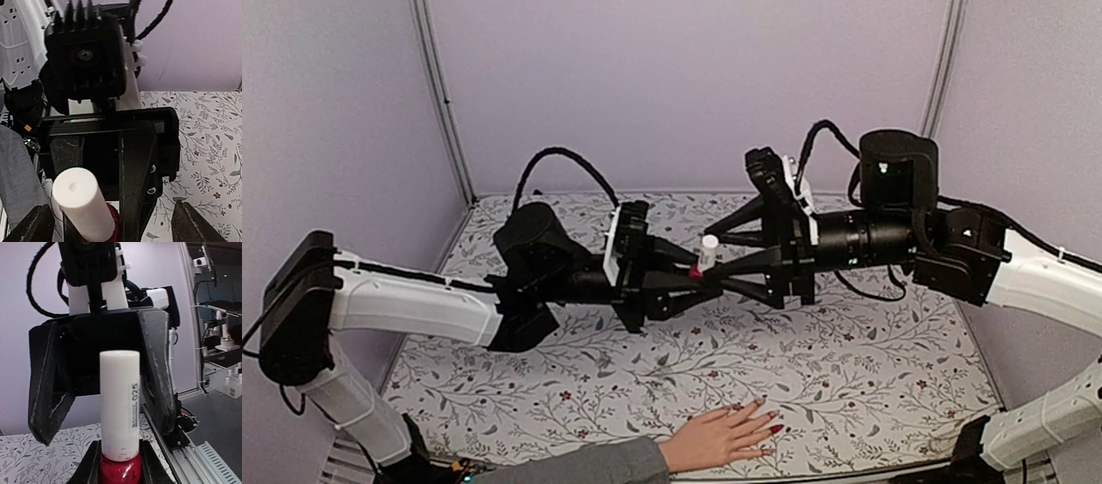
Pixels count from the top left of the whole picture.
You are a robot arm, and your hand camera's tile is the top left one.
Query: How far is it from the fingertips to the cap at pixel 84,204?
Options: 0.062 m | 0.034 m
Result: 0.034 m
